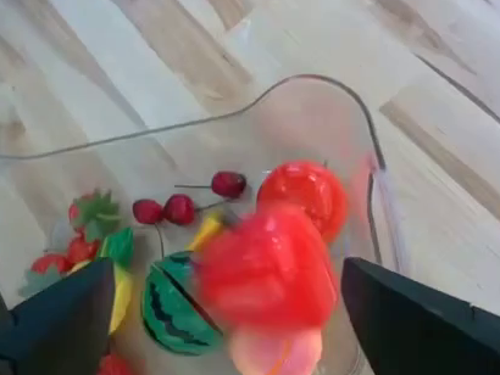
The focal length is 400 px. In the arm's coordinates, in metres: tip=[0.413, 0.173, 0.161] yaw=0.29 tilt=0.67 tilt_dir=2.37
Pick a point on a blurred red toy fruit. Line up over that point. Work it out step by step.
Blurred red toy fruit: pixel (264, 272)
Where the gripper would land: (290, 281)
Gap right in the picture: about -0.012 m
Gap up in the picture: about 0.005 m
Picture right, in the arm's axes = (cos(yaw), sin(yaw)) = (cos(0.29), sin(0.29)) = (0.958, 0.286)
Picture up, in the arm's axes = (-sin(yaw), cos(yaw)) = (-0.286, 0.958)
Move = gap right * picture right + gap up * picture up = -0.012 * (0.958, 0.286) + 0.005 * (-0.286, 0.958) = (-0.013, 0.001) m
Goal = tip + move = (0.413, 0.173) + (-0.013, 0.001) = (0.400, 0.174) m
Length of the move = sqrt((-0.013)^2 + 0.001^2) = 0.013 m
Lined up before the move (within 0.02 m)? 0.013 < 0.02, so yes
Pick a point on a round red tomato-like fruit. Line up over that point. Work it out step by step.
Round red tomato-like fruit: pixel (306, 197)
Where the gripper would land: (290, 281)
Gap right in the picture: about 0.006 m
Gap up in the picture: about 0.048 m
Picture right, in the arm's axes = (cos(yaw), sin(yaw)) = (cos(0.29), sin(0.29)) = (0.958, 0.286)
Picture up, in the arm's axes = (-sin(yaw), cos(yaw)) = (-0.286, 0.958)
Move = gap right * picture right + gap up * picture up = 0.006 * (0.958, 0.286) + 0.048 * (-0.286, 0.958) = (-0.008, 0.048) m
Goal = tip + move = (0.413, 0.173) + (-0.008, 0.048) = (0.405, 0.221) m
Length of the move = sqrt((-0.008)^2 + 0.048^2) = 0.049 m
Lined up before the move (within 0.02 m)? 0.049 >= 0.02, so no
